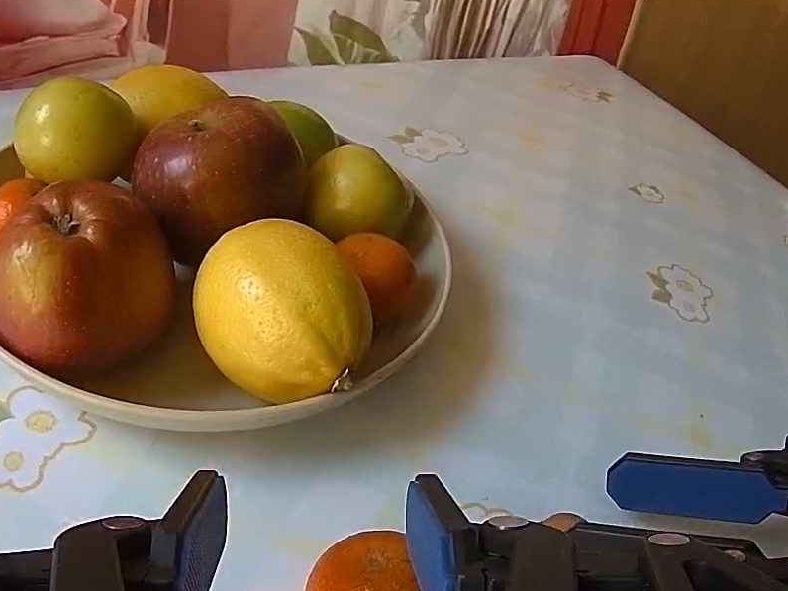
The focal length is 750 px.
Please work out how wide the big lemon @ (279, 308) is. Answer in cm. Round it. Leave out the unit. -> 5
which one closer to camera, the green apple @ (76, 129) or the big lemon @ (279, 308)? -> big lemon
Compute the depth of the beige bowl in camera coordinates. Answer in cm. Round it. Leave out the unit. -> 24
